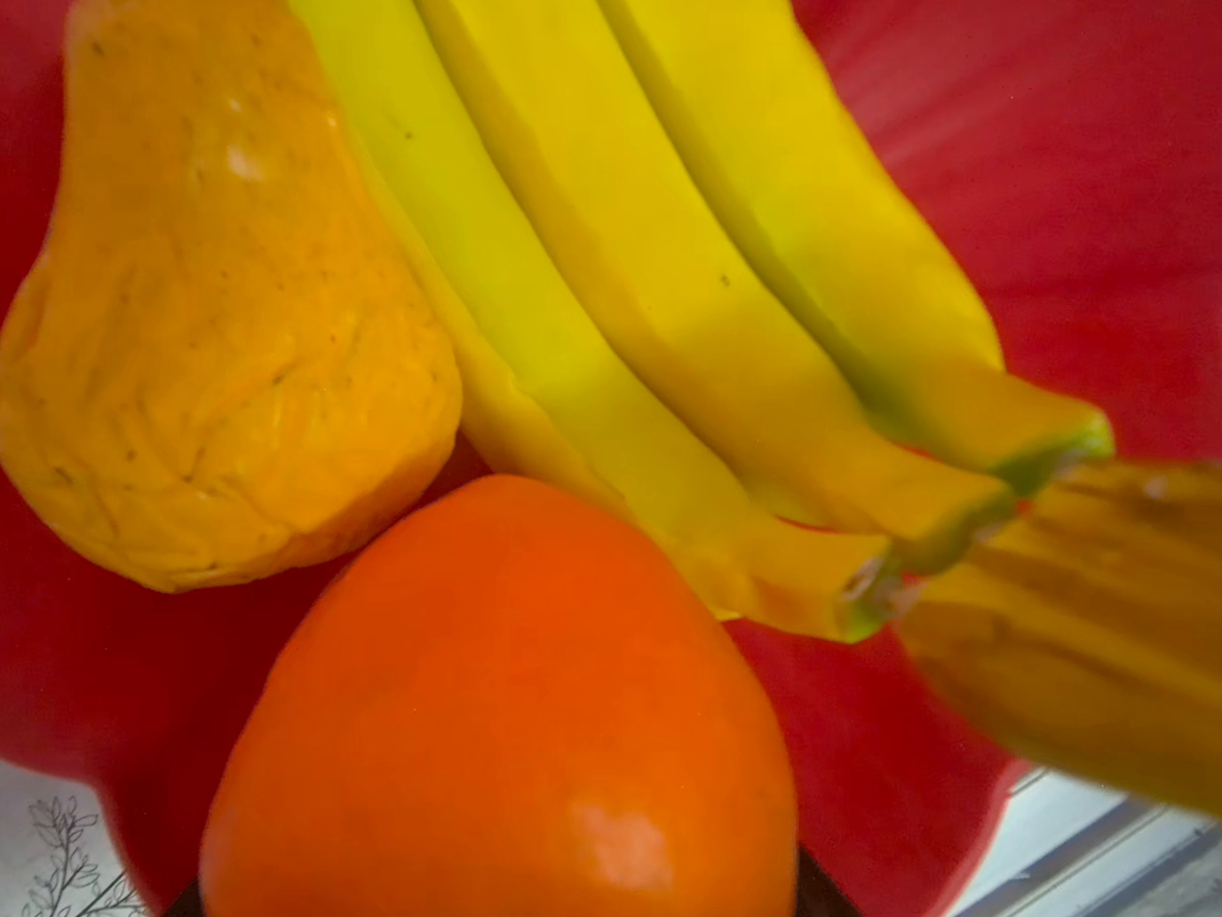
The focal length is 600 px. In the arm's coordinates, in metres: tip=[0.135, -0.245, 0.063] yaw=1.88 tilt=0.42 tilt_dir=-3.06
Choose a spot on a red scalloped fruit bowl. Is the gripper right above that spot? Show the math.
Red scalloped fruit bowl: at (1067, 56)
Where the gripper would land: (516, 727)
Gap right in the image: about 0.102 m
Gap up in the image: about 0.114 m
Image right, in the arm's axes = (cos(yaw), sin(yaw)) = (cos(1.88), sin(1.88)) = (-0.304, 0.953)
Image up, in the arm's axes = (-sin(yaw), cos(yaw)) = (-0.953, -0.304)
Move = gap right * image right + gap up * image up = 0.102 * (-0.304, 0.953) + 0.114 * (-0.953, -0.304) = (-0.140, 0.063) m
Target = tip + move = (0.135, -0.245) + (-0.140, 0.063) = (-0.005, -0.182) m
Length of the move = sqrt((-0.140)^2 + 0.063^2) = 0.154 m
Lined up (within 0.02 m)? 0.154 >= 0.02, so no
